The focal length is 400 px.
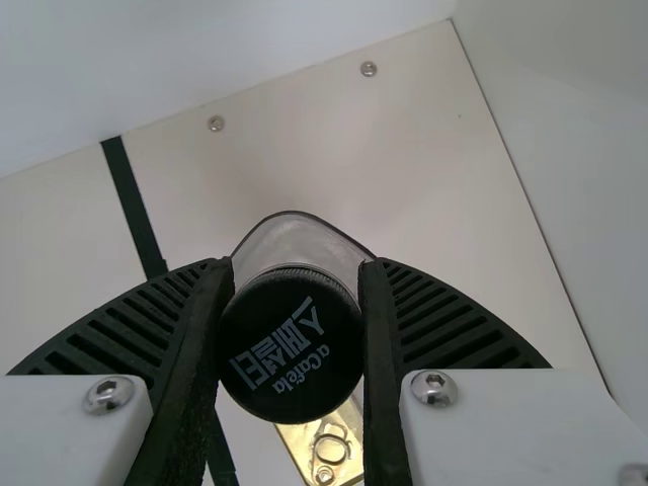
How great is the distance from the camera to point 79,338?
80 millimetres

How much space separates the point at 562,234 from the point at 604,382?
0.425 feet

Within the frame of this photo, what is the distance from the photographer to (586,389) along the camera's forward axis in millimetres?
64

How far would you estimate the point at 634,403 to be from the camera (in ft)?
0.980

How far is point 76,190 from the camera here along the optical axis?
33.2cm

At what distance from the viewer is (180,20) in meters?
0.239

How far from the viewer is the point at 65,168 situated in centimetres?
33.4

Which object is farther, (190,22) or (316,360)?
(190,22)

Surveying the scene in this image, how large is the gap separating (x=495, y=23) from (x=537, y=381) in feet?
1.016

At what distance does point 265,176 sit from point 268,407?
0.257 metres

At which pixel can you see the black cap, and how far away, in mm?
(292, 349), 96 mm

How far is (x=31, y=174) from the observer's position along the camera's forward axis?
333 millimetres

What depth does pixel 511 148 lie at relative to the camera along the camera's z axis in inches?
13.07

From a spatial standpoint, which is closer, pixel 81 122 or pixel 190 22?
pixel 190 22

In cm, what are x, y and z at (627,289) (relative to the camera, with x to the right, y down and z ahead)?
(20.3, 3.1, 26.5)

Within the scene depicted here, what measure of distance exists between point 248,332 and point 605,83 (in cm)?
24.6

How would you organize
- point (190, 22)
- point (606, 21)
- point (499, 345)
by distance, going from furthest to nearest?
point (190, 22) → point (606, 21) → point (499, 345)

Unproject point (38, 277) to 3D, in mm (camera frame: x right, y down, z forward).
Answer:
(-236, 29, 325)
